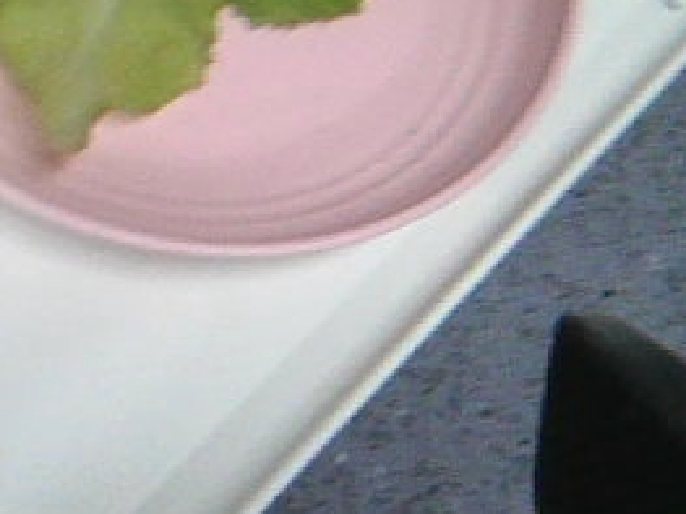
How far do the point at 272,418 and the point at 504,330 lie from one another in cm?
6.3

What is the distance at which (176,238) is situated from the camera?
0.986ft

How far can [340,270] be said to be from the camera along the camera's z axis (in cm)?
31.4

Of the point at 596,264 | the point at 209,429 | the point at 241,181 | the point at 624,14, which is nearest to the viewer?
the point at 209,429

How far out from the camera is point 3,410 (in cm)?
28.1

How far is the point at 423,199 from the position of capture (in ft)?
1.009

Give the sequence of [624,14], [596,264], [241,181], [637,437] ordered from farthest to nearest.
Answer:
[624,14] > [596,264] > [241,181] > [637,437]

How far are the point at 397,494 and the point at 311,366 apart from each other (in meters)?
0.033

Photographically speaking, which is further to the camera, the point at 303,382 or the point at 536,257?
the point at 536,257

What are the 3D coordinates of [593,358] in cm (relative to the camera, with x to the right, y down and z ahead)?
(2.0, 0.8, 11.5)

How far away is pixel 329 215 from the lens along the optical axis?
31.5 cm

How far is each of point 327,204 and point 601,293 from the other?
71 millimetres

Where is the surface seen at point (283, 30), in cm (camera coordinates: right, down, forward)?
(-1.5, -5.8, 33.2)

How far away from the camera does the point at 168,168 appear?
31.1cm

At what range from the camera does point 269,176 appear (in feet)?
1.038

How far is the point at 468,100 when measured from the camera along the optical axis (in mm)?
337

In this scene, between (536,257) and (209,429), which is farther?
(536,257)

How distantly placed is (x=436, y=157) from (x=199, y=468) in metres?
0.096

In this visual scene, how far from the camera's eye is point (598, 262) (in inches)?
13.29

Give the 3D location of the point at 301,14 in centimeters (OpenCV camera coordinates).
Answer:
(-1.0, -6.1, 32.7)

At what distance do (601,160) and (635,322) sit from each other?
43 millimetres

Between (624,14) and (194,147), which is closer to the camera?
(194,147)

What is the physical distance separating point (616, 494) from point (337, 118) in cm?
22.2
